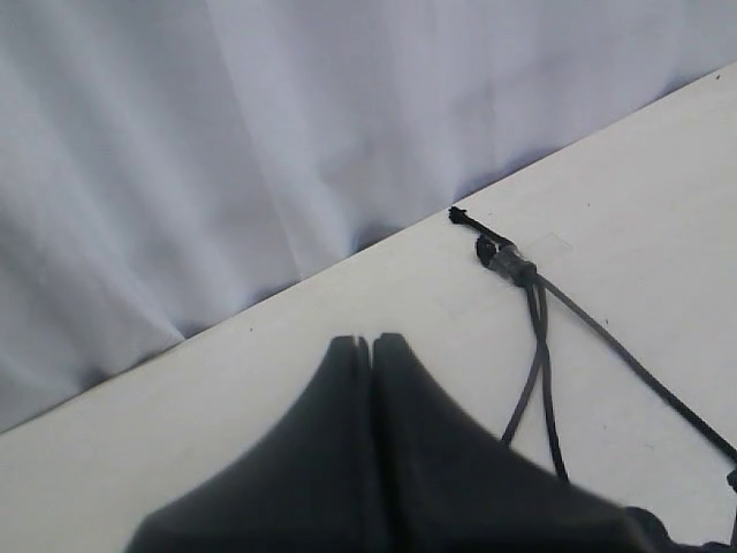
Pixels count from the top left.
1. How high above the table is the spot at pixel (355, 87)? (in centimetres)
18.1
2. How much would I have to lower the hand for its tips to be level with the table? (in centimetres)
31.2
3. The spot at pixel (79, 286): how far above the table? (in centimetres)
12.4
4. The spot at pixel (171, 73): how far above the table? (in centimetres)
25.3
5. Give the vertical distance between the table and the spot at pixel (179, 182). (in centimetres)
16.6
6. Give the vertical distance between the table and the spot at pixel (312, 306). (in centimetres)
0.0
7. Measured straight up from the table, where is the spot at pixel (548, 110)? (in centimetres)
5.6
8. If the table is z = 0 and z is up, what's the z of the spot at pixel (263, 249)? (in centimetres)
6.2
